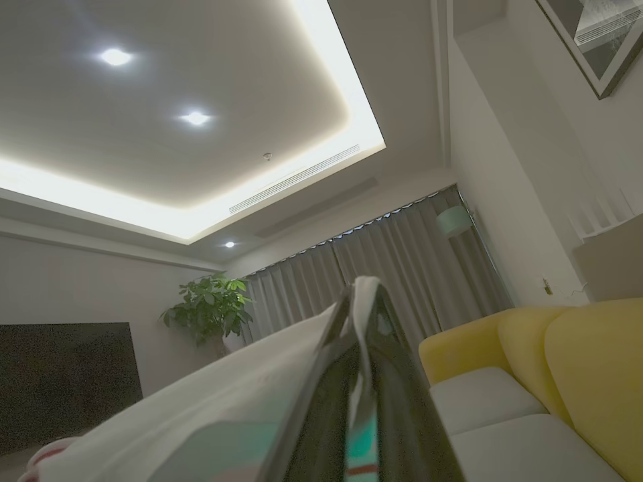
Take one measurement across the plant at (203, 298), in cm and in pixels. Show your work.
Physical size ≈ 58.4 cm
Edges: (198, 279), (213, 335)
Size in the image = √((213 − 198)² + (335 − 279)²) = 58 px
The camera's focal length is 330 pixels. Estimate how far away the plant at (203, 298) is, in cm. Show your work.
Depth = focal length × physical size / size in the image = 330 × 58.4 / 58 = 332.3 cm
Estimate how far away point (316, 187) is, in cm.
322.9
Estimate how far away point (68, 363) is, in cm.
204.5
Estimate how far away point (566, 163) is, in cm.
150.4
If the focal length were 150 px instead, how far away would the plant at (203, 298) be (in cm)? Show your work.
Depth = focal length × physical size / size in the image = 150 × 58.4 / 58 = 151.0 cm
